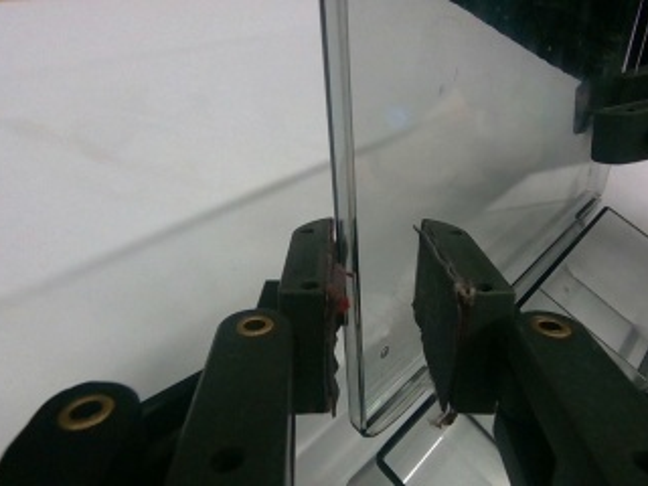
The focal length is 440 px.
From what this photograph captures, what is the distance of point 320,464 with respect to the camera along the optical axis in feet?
0.494

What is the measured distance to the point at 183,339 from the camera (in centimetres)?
16.9

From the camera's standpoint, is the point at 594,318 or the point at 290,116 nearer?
the point at 594,318

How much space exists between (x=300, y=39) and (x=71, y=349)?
28.3 cm

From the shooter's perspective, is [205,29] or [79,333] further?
[205,29]

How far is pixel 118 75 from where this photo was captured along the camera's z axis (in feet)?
0.863

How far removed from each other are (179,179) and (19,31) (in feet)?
0.509

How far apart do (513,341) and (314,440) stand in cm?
10.7

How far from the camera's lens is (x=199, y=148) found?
0.239 m

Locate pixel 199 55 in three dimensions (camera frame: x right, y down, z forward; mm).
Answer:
(-84, -126, 297)

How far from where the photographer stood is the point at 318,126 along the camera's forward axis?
0.277 meters

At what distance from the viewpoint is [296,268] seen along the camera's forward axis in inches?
3.32

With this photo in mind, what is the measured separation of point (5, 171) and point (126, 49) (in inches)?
4.86

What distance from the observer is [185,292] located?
182 mm

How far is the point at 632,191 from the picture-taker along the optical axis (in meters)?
0.319

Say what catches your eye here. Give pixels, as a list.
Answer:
- clear lid [474, 132]

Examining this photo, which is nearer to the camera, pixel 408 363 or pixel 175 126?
pixel 408 363

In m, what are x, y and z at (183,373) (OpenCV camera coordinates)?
(-0.051, 0.047, 0.160)
